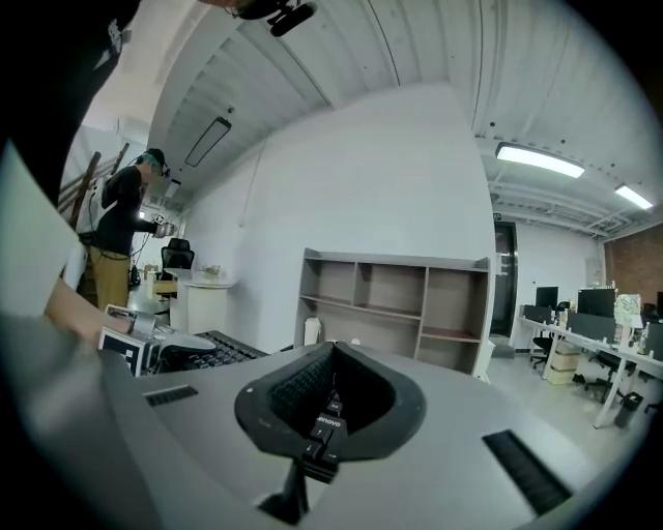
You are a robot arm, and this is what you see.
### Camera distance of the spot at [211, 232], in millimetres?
Roughly 1858 millimetres.

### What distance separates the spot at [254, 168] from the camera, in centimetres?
Estimated at 156.8 centimetres.

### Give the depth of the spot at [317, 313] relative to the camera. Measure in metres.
Looks like 0.919 metres.

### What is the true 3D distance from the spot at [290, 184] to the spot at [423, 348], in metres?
Looks like 1.437 metres.

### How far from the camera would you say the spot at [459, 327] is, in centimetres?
The depth is 57.0 centimetres.

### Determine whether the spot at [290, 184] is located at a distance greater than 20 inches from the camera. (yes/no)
yes

